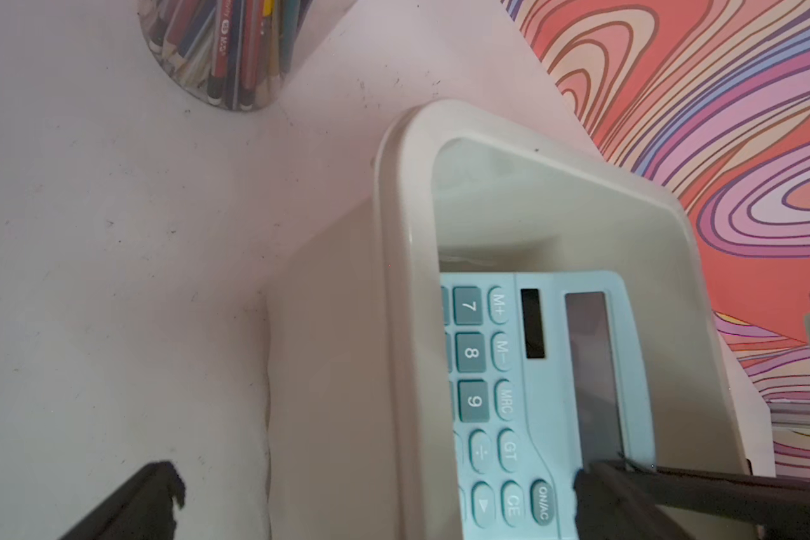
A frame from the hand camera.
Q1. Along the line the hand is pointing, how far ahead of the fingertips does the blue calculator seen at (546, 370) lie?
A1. Approximately 3.9 in.

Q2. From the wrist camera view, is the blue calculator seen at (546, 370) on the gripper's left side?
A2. No

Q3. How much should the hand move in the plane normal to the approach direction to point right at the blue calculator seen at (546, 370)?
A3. 3.3 in to the right, 2.2 in down.

